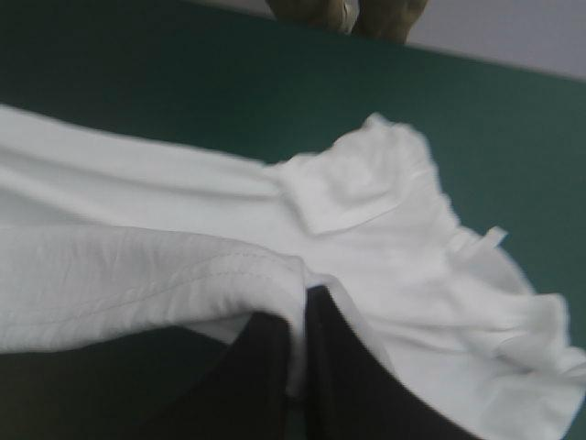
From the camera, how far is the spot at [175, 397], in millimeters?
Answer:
405
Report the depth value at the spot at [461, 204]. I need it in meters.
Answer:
0.478
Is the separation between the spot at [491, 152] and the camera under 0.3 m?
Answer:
no
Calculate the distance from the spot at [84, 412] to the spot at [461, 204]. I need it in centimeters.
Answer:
41.2
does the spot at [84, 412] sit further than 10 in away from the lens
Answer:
yes
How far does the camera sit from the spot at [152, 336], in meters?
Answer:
0.429
